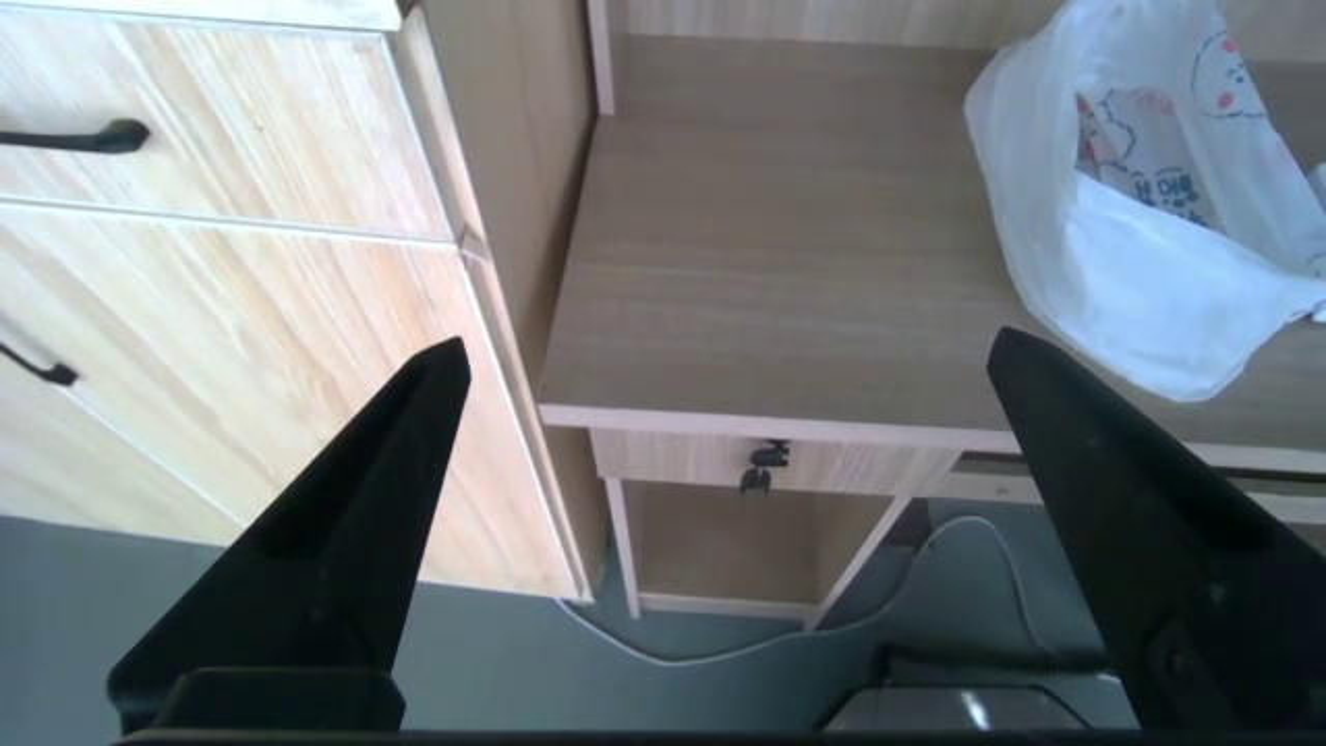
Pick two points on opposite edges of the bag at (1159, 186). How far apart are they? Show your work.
Physical size ≈ 21.7 cm
Edge pixels: (1014, 283), (1268, 114)
Size in the image = sqrt((1268 - 1014)^2 + (283 - 114)^2) = 305 px
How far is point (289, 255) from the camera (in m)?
0.431
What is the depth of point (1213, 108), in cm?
50.4
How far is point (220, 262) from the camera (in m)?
0.444
